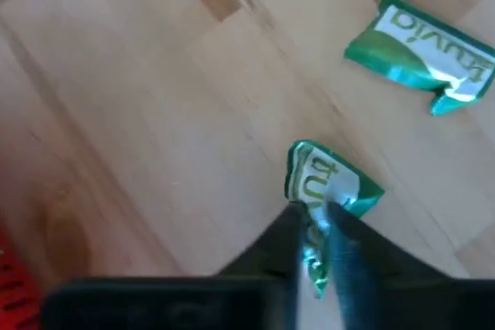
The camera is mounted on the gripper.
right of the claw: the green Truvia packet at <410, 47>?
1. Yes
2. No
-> 1. Yes
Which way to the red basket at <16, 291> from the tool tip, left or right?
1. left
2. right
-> 1. left
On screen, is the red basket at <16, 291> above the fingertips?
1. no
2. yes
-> 1. no
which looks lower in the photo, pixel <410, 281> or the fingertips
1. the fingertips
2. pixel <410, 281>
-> 2. pixel <410, 281>
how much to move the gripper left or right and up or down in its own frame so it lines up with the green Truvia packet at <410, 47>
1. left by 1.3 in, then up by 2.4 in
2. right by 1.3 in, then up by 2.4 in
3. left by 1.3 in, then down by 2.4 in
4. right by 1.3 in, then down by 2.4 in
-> 2. right by 1.3 in, then up by 2.4 in
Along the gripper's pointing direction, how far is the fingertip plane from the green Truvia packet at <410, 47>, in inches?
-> 0.6 in
